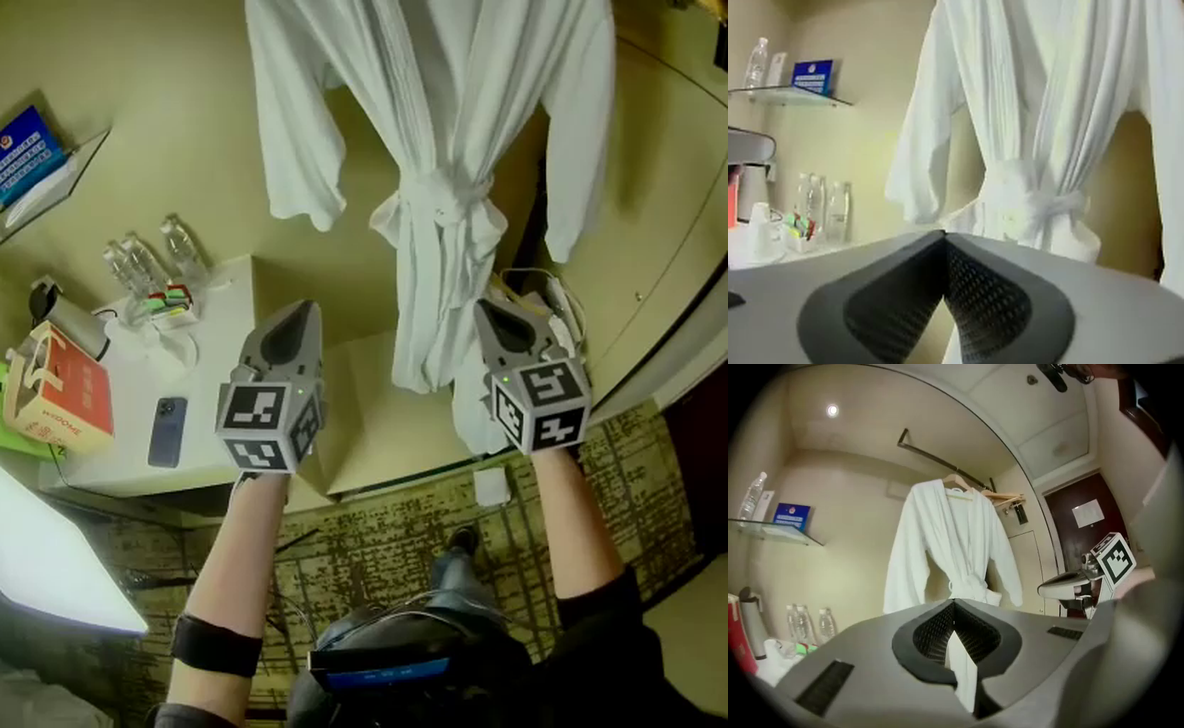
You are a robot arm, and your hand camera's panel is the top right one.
From the lens, the surface at (965,117) is about 0.651m away.
The distance between the lens and the surface at (783,12) is 0.769m.
The range from the camera to the surface at (861,112) is 0.746m.
In this image, the depth of the surface at (1138,204) is roughly 0.554m.
The surface at (1033,278) appears at a camera distance of 0.080m.
Seen from the camera, of the surface at (1082,156) and the surface at (808,23) the further one is the surface at (808,23).
In the real scene, the surface at (783,12) and the surface at (1033,278) are separated by 1.421m, point to point.
